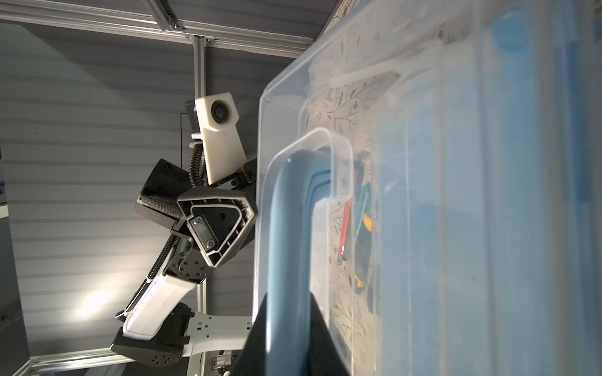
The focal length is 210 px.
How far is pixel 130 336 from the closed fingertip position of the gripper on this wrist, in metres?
0.455

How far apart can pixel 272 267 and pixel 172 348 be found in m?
0.483

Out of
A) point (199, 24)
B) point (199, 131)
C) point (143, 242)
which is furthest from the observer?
point (143, 242)

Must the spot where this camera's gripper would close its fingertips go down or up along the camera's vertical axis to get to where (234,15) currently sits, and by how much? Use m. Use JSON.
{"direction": "up", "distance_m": 0.508}

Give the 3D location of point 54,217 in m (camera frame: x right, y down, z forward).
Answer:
(-0.733, 0.098, 0.653)

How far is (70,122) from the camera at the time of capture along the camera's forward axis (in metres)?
0.638

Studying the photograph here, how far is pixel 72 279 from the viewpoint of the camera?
26.69 inches

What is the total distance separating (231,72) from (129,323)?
68.6 centimetres

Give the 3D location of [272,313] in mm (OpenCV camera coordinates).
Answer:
(-6, 38, 65)

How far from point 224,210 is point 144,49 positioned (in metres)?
0.748

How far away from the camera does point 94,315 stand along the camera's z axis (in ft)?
2.296

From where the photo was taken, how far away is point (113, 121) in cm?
65.9

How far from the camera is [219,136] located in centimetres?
21.9

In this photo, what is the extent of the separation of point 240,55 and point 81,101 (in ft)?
1.642

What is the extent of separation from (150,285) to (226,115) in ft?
1.009

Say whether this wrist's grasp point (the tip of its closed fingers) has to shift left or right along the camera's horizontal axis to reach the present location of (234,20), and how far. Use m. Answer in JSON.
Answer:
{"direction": "left", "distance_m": 0.167}

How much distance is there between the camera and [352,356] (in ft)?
1.000

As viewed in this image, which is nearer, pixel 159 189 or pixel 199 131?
pixel 199 131

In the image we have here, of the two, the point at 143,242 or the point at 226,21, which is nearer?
the point at 226,21

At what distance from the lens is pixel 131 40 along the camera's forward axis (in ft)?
2.127

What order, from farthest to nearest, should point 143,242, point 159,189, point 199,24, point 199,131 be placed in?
point 143,242, point 199,24, point 159,189, point 199,131

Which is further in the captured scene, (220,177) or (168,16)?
(168,16)

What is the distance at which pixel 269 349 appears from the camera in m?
0.062

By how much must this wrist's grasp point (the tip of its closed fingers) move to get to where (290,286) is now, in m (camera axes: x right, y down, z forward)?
(0.001, -0.020, -0.029)

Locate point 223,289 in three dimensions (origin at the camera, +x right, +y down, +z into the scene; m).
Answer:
(-0.243, 0.365, 0.772)

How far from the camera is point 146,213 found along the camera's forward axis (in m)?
0.265

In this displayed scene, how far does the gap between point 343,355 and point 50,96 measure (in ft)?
3.205
